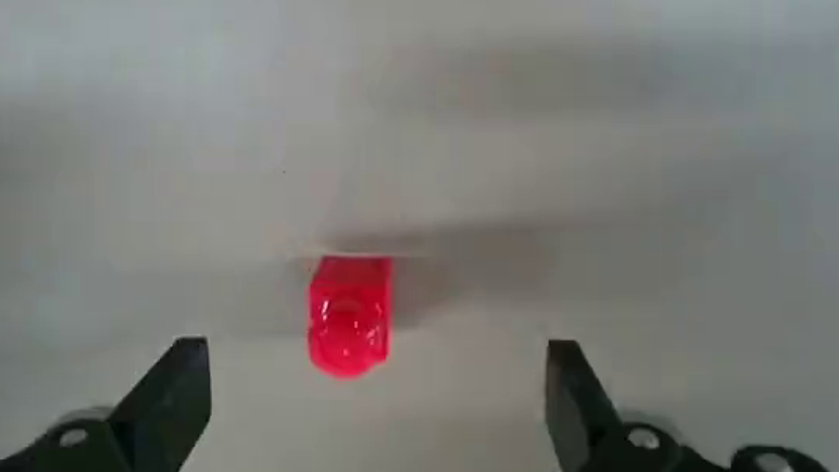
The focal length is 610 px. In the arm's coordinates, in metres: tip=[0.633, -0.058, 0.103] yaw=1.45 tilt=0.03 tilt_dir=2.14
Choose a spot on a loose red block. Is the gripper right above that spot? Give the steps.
Loose red block: at (352, 312)
Spot straight below the gripper: (392, 249)
Gap right in the picture ≈ -0.014 m
Gap up in the picture ≈ -0.016 m
Picture right, in the arm's axes = (cos(yaw), sin(yaw)) = (cos(1.45), sin(1.45)) = (0.121, 0.993)
Picture up, in the arm's axes = (-sin(yaw), cos(yaw)) = (-0.993, 0.121)
Move = gap right · picture right + gap up · picture up = -0.014 · (0.121, 0.993) + (-0.016) · (-0.993, 0.121) = (0.014, -0.016) m
New position = tip + move = (0.633, -0.058) + (0.014, -0.016) = (0.647, -0.074) m
Length of the move = √(0.014² + (-0.016)²) = 0.021 m
Lined up (within 0.02 m)? 0.021 ≥ 0.02, so no
